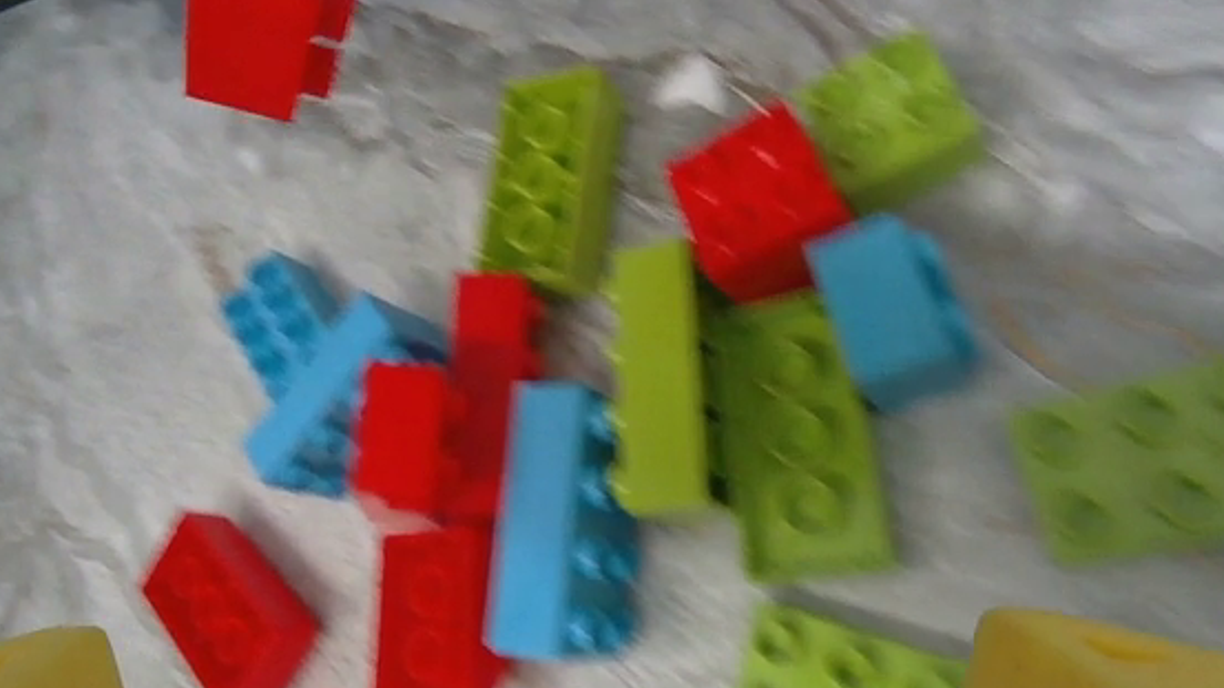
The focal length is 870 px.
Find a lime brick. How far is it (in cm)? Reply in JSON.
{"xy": [547, 204], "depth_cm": 24.5}
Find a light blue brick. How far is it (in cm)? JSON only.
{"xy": [567, 543], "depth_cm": 19.7}
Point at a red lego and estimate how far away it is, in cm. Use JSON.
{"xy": [237, 624], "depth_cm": 26.1}
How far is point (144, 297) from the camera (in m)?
0.380
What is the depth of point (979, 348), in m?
0.191
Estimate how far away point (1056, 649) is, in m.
0.079
